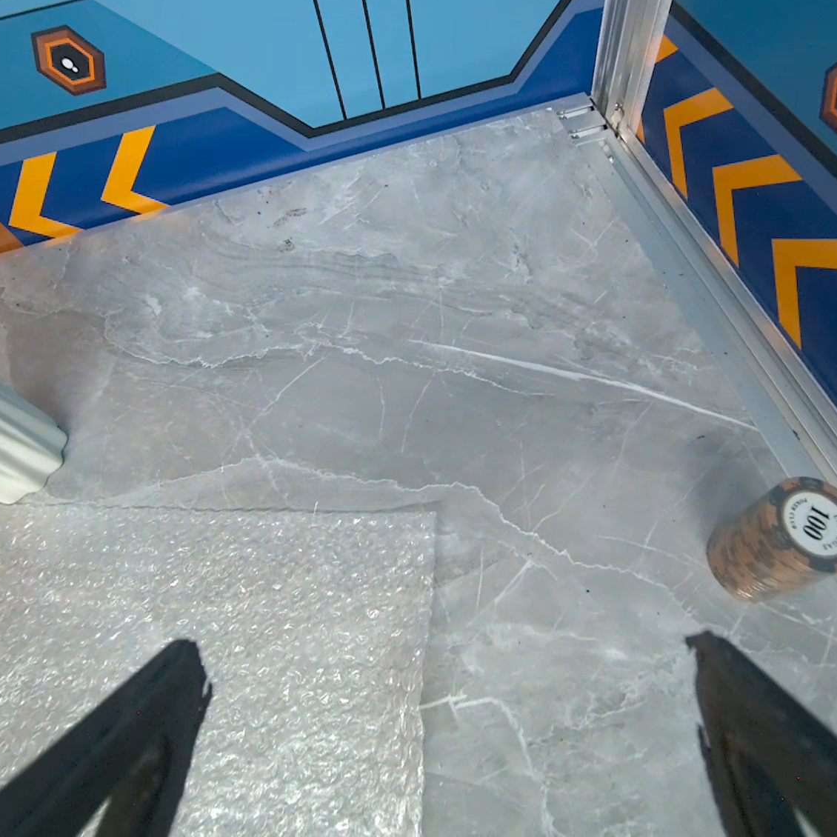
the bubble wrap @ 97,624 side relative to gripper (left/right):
left
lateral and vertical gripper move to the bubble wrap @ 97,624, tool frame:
left 8.0 in, down 6.2 in
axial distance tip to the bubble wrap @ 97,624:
5.3 in
